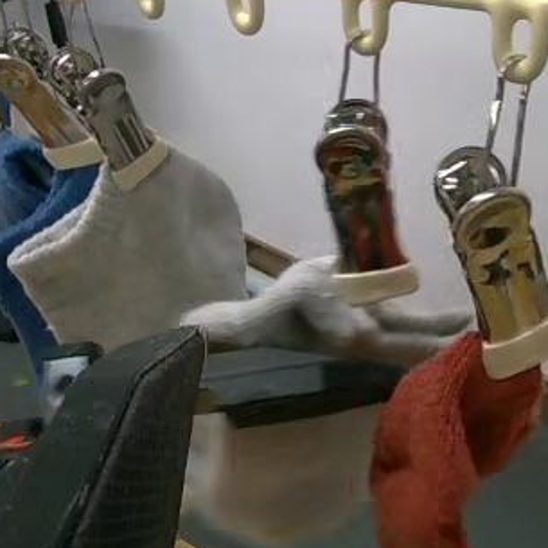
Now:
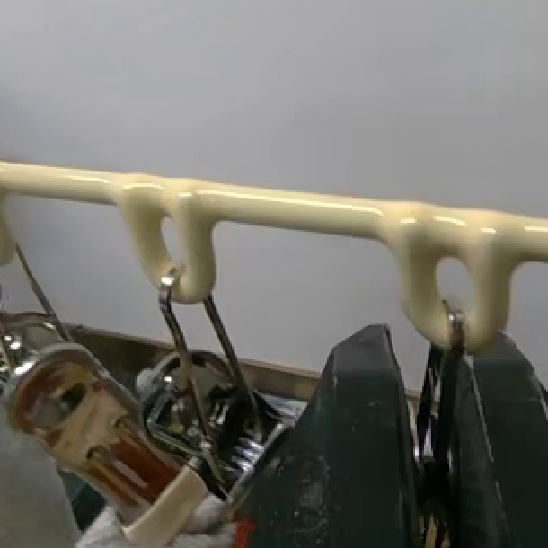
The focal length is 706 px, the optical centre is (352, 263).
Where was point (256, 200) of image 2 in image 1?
moved
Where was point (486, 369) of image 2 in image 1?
on the gripper
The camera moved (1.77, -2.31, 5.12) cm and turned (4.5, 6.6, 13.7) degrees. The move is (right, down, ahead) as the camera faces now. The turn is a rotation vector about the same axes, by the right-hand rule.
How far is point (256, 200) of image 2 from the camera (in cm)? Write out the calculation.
In image 1: it moved, so can't triangulate
Depth by eye ≈ 9.4 cm
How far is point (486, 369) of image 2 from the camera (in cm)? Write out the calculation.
In image 1: it moves with the camera, so can't triangulate
Depth by eye ≈ 8.0 cm
